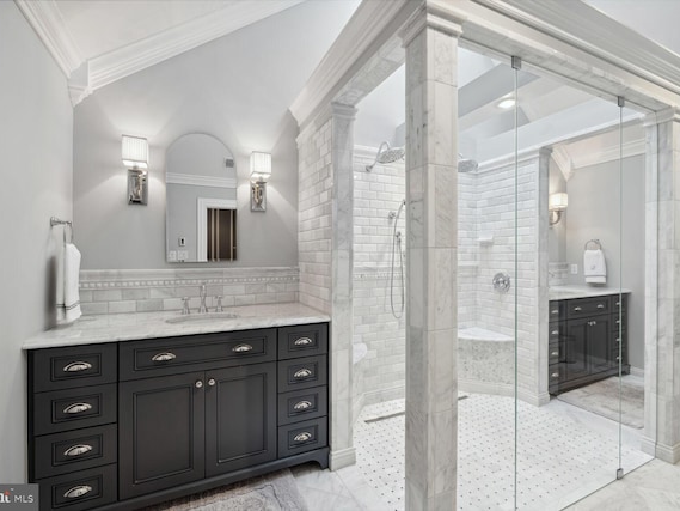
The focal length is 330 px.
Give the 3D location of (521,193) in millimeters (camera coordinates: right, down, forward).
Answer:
(1052, -360, 1925)

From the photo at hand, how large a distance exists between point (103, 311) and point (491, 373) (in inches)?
102

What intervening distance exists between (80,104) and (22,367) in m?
1.78

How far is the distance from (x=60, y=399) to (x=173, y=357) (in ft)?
1.71

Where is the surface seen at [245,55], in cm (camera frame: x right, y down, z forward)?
(-79, -168, 279)

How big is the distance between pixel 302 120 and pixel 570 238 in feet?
7.20

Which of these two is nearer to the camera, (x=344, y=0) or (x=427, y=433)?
(x=427, y=433)

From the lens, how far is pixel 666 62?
84.2 inches

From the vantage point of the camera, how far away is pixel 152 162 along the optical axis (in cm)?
250

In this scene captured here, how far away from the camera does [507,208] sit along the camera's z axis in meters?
1.83

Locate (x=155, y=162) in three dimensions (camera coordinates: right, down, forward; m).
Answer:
(-1.40, -0.71, 2.51)

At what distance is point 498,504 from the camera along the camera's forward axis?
179 centimetres

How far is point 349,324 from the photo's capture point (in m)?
2.29

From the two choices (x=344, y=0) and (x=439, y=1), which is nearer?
(x=439, y=1)

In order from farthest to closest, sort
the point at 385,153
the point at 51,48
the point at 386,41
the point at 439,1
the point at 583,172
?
the point at 385,153 > the point at 583,172 > the point at 51,48 > the point at 386,41 > the point at 439,1

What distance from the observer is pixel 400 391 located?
3.31m

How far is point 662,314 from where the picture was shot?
2.32 meters

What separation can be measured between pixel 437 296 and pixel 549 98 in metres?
1.73

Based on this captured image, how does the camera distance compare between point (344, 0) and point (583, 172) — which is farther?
point (344, 0)

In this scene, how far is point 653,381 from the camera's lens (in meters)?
2.35

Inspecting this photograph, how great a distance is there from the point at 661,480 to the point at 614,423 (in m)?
0.35

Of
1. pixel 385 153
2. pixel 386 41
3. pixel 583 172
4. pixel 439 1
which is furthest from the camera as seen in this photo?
pixel 385 153

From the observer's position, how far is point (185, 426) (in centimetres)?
188
